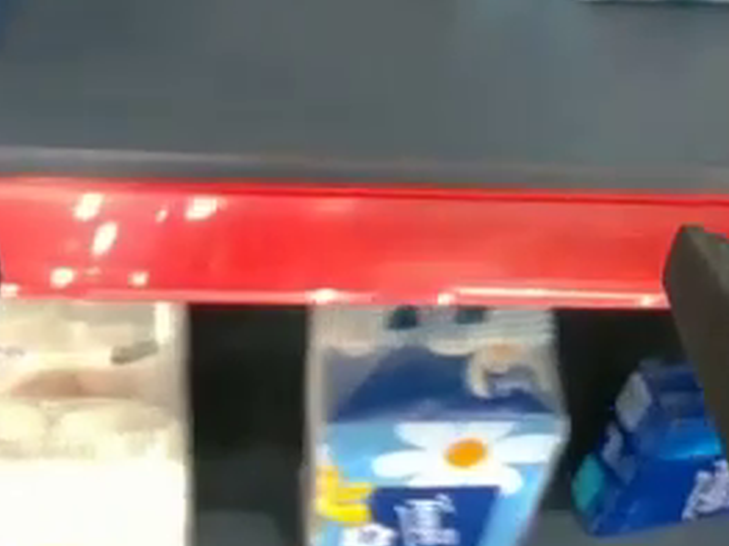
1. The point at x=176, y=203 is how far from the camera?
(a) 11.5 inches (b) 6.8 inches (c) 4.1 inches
(a)
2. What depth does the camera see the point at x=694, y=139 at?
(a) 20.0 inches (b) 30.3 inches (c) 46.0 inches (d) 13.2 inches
(d)
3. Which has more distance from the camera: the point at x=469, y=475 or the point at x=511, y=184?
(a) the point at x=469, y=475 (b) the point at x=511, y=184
(a)
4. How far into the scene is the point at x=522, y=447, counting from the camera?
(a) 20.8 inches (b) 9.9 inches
(a)
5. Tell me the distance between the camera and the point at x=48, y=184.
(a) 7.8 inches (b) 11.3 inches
(b)
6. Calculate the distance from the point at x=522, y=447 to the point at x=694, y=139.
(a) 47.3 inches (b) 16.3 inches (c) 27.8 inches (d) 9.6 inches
(d)
